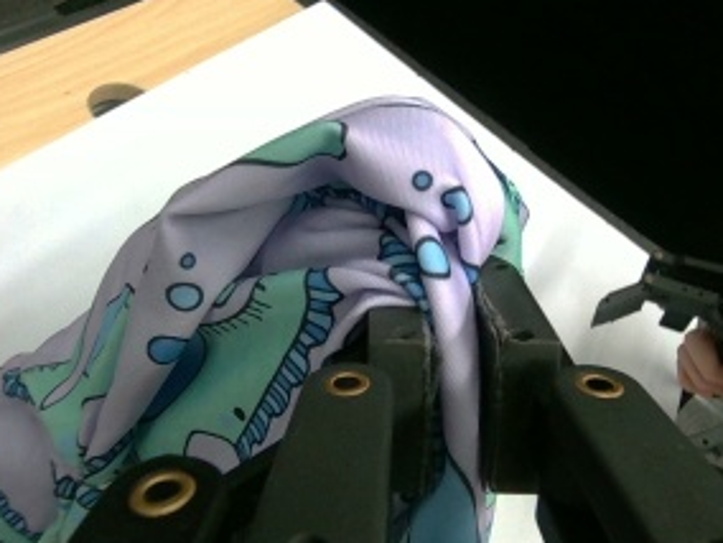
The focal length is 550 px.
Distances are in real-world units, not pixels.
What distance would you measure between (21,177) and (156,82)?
0.144 m

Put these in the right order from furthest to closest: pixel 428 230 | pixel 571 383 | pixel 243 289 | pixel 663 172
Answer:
1. pixel 663 172
2. pixel 243 289
3. pixel 428 230
4. pixel 571 383

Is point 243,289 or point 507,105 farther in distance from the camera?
point 507,105

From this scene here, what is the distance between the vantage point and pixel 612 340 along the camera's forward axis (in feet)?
1.557

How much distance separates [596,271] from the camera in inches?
20.12

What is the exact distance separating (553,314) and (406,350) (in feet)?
1.363

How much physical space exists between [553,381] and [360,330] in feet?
0.110

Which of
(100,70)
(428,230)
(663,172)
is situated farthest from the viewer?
(663,172)

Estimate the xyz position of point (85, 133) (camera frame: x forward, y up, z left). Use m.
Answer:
(0.393, 0.096, 0.192)

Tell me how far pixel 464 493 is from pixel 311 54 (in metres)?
0.498

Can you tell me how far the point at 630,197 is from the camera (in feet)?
4.632

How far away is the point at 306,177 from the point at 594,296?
17.69 inches

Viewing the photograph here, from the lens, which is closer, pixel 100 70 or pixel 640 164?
pixel 100 70

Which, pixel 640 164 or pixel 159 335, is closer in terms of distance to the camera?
pixel 159 335

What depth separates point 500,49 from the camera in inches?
53.59

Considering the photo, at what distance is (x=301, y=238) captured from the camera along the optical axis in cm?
11.5

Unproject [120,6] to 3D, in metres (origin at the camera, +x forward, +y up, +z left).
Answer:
(1.387, 0.659, 0.597)

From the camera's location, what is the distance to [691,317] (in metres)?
0.372

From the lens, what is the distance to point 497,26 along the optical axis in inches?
52.46

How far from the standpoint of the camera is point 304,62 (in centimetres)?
51.1

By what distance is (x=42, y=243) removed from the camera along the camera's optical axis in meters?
0.346

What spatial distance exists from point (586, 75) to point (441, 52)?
390 mm

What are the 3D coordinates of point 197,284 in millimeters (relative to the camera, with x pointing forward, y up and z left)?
(123, -3, 36)
